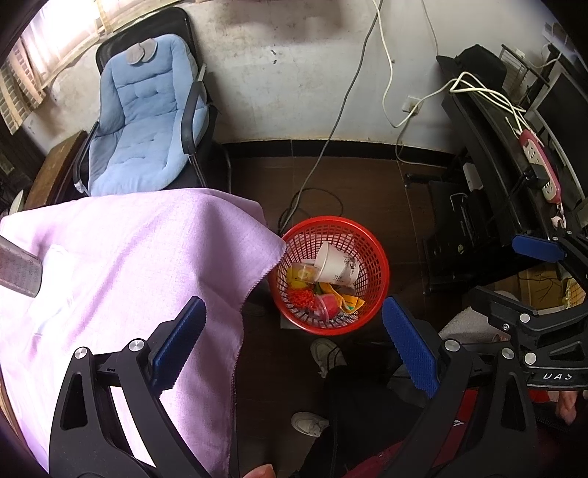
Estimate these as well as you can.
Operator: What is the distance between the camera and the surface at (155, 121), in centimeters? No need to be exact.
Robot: 67cm
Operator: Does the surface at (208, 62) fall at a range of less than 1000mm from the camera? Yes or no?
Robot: yes
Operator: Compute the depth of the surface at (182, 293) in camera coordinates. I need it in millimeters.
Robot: 165mm
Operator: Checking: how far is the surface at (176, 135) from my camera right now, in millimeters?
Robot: 633mm
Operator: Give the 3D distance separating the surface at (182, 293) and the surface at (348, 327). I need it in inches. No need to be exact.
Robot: 11in
